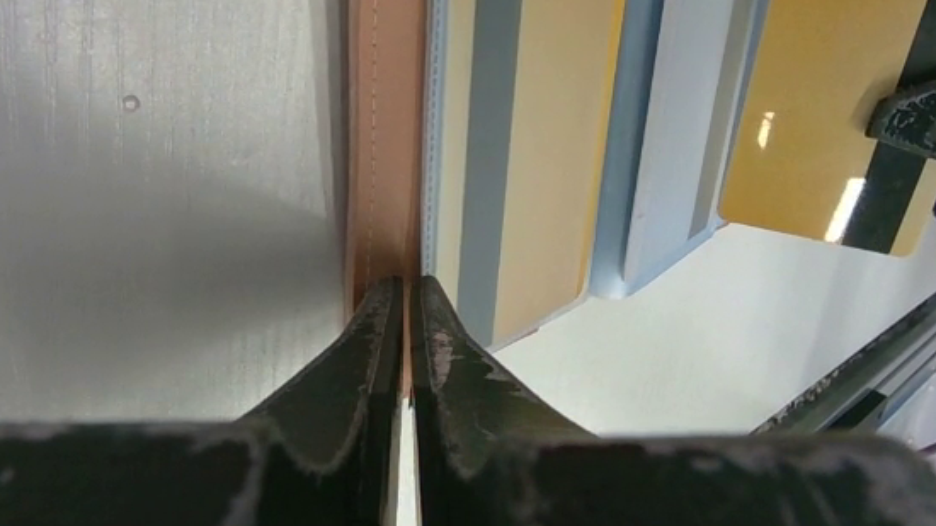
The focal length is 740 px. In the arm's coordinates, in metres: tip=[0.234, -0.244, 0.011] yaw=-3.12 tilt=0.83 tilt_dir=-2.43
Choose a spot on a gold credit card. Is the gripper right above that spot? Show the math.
Gold credit card: at (892, 14)
Where the gripper would land: (389, 281)
Offset right in the picture ≈ 0.137 m
Offset up in the picture ≈ 0.046 m
Picture right, in the arm's axes = (cos(yaw), sin(yaw)) = (cos(-3.12), sin(-3.12)) = (-1.000, -0.022)
Picture up, in the arm's axes = (-sin(yaw), cos(yaw)) = (0.022, -1.000)
Move = offset right · picture right + offset up · picture up = 0.137 · (-1.000, -0.022) + 0.046 · (0.022, -1.000) = (-0.136, -0.049) m
Target = tip + move = (0.234, -0.244) + (-0.136, -0.049) = (0.098, -0.293) m
Distance to move = √((-0.136)² + (-0.049)²) = 0.145 m
Lined up (within 0.02 m)? 0.145 ≥ 0.02, so no
